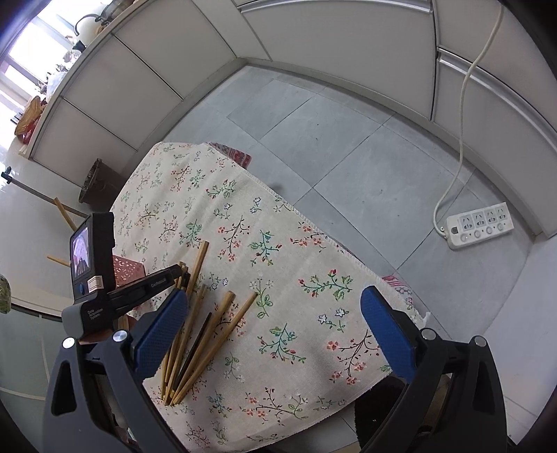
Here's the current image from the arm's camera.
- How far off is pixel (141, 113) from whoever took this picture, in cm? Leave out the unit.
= 88.7
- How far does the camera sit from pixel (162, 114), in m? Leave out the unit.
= 0.973
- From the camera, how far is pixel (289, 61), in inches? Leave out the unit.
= 26.2
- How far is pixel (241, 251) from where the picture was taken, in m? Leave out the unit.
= 0.263
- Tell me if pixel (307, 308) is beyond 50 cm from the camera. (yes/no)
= no
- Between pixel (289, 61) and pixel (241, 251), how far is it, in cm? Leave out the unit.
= 81.7
